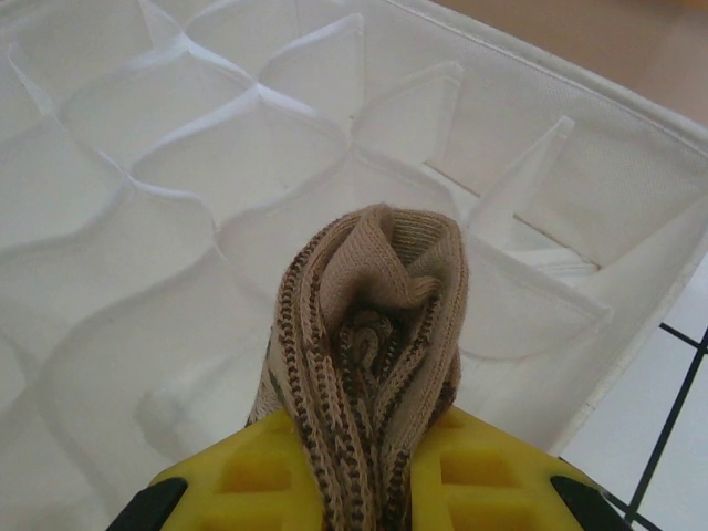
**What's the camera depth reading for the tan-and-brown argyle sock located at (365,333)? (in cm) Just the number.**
8.6

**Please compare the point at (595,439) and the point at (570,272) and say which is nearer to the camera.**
point at (595,439)

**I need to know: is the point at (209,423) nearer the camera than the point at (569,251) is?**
yes

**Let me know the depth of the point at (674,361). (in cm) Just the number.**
23.3

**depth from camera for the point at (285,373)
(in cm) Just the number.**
7.3

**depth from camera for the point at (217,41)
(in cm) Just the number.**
24.0

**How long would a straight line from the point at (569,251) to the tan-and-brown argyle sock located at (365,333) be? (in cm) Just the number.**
22.5

